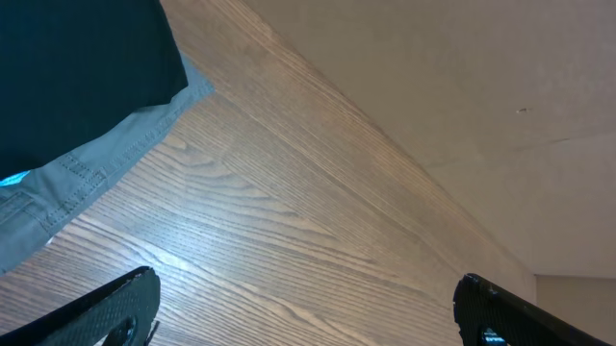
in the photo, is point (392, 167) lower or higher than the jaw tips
higher
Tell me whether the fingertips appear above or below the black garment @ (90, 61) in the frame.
below
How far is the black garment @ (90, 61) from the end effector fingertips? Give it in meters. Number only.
0.221
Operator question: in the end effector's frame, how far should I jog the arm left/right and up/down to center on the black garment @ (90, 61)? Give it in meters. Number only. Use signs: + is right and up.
[-0.150, 0.048]
